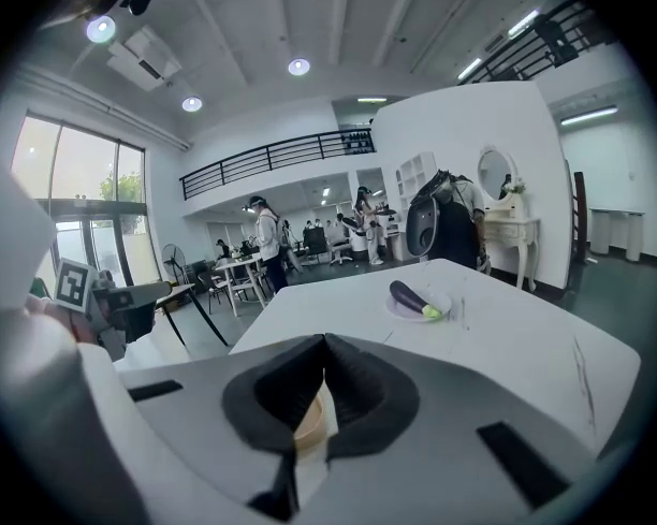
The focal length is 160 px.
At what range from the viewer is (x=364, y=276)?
596 millimetres

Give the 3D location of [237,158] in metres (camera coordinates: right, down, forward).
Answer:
(-2.494, -2.857, 3.618)

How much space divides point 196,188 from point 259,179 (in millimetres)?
2031

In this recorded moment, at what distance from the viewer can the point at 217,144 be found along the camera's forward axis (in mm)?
3463

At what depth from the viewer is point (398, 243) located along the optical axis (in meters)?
2.86

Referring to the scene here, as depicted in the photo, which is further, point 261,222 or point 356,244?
point 356,244

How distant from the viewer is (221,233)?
18.470 feet

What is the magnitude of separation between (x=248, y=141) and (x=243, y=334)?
15.682 feet

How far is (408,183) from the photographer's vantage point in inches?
102.51

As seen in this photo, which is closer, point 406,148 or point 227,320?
point 227,320

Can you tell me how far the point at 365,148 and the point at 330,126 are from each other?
3.860 ft

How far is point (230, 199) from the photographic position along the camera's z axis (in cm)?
375.5

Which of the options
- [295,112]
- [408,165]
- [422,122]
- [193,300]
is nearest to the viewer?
[193,300]

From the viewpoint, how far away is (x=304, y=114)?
11.443 feet

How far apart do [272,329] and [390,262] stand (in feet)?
9.56

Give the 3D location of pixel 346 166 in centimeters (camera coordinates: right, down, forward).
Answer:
(45.8, -242.6, 373.2)

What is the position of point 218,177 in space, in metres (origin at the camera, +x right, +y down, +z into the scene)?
(-3.090, -2.369, 3.686)

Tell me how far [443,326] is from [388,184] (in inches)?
162.17

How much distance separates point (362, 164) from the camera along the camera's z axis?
3731 mm

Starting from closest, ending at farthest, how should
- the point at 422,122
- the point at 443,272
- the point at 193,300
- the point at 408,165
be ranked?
the point at 443,272
the point at 193,300
the point at 422,122
the point at 408,165

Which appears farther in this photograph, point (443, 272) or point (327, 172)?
point (327, 172)

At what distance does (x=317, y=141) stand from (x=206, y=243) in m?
4.80

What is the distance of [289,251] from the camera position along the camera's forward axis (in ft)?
6.88
